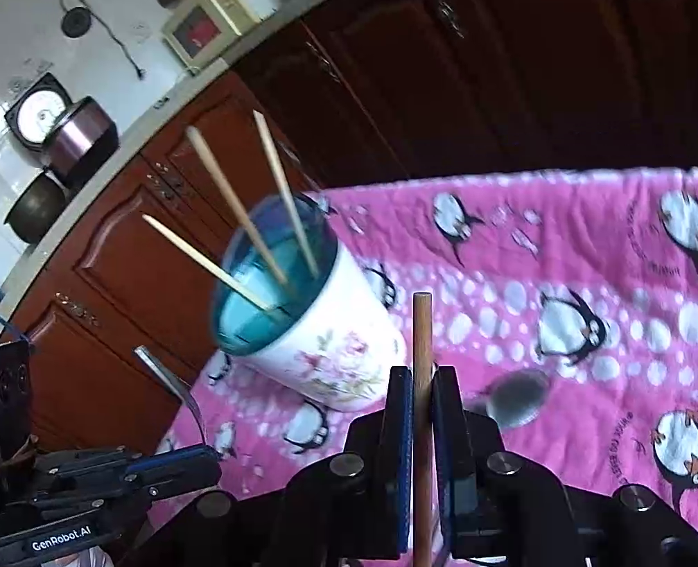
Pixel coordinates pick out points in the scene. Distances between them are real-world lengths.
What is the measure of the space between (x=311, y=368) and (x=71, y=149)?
1.191 meters

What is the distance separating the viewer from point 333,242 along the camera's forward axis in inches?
11.25

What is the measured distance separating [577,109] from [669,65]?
0.808 ft

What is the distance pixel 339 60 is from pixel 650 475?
1.125m

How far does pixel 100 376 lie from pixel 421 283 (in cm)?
109.6

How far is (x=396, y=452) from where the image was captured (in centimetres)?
8.4

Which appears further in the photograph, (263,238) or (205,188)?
(205,188)

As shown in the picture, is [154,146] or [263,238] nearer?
[263,238]

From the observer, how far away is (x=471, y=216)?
329mm

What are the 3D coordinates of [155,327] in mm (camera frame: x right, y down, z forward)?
(-583, 132, 1188)

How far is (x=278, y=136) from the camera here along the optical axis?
1.404m

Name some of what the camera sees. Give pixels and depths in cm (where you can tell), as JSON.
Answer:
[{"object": "metal spoon", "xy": [516, 398], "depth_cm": 25.5}, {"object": "brown wooden chopstick", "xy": [422, 335]}]

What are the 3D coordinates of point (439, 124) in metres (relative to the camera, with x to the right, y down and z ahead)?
(0.231, -0.419, 1.052)

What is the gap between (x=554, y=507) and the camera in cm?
6.2

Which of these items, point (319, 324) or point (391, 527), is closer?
point (391, 527)

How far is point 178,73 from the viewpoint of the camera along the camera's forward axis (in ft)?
5.344

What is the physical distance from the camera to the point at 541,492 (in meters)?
0.067

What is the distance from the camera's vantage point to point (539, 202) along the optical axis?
0.930 ft
